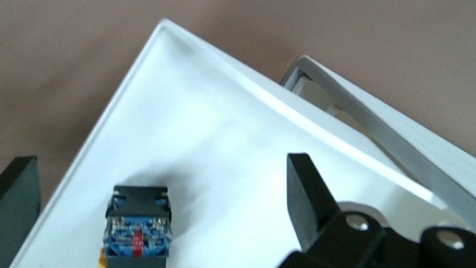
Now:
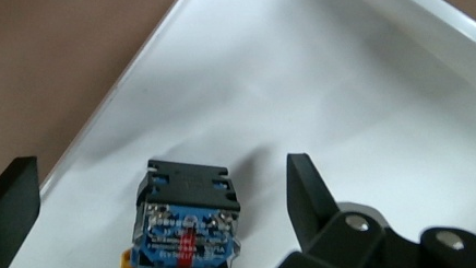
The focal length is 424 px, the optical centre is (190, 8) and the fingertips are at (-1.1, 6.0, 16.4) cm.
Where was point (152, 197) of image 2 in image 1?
[113, 212]
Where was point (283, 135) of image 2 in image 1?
[201, 165]
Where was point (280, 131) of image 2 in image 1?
[198, 163]
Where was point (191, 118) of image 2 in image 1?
[139, 157]
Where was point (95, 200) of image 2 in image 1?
[81, 214]
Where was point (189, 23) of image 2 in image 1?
[131, 98]
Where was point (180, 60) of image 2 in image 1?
[129, 119]
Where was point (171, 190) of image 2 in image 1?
[126, 206]
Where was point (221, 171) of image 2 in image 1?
[162, 189]
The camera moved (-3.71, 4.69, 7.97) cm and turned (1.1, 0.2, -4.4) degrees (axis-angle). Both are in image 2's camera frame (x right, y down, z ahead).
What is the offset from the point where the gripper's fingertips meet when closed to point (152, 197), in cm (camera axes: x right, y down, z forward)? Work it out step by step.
In image 1: (113, 212)
Lens distortion: small
Without the rotation = (113, 212) rotated by (-1.1, -0.2, 4.4) degrees = (95, 216)
Disparity in x = 95 - 152 = -57 px
Pixels from centre = 95 - 190 = -95 px
Depth = (focal length * move right - pixels from centre * move ahead) / disparity = (424 * (-3.71) - (-95) * 7.97) / (-57) = (-1573.04 - (-757.15)) / (-57) = -815.89 / (-57) = 14.3 cm
Right of the camera = (x - centre x) * depth / focal length = (152 - 190) * 14.3 / 424 = -1.3 cm
Down from the camera = (y - centre y) * depth / focal length = (197 - 8) * 14.3 / 424 = 6.4 cm
Offset = (right, down, depth) - fingertips = (-1.3, 6.4, 14.3) - (-1.1, 6.0, 16.4) = (-0.2, 0.4, -2.1) cm
Is that point where the fingertips would close? yes
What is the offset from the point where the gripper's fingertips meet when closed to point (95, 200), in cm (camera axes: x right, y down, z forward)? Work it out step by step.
In image 1: (81, 214)
Lens distortion: small
Without the rotation = (81, 214) rotated by (-1.1, -0.2, 4.4) degrees = (62, 215)
Disparity in x = 62 - 95 = -33 px
Pixels from centre = 62 - 190 = -128 px
Depth = (focal length * move right - pixels from centre * move ahead) / disparity = (424 * (-3.71) - (-128) * 7.97) / (-33) = (-1573.04 - (-1020.16)) / (-33) = -552.88 / (-33) = 16.8 cm
Right of the camera = (x - centre x) * depth / focal length = (95 - 190) * 16.8 / 424 = -3.8 cm
Down from the camera = (y - centre y) * depth / focal length = (200 - 8) * 16.8 / 424 = 7.6 cm
Offset = (right, down, depth) - fingertips = (-3.8, 7.6, 16.8) - (-1.1, 6.0, 16.4) = (-2.7, 1.6, 0.4) cm
Is that point where the fingertips would close? maybe
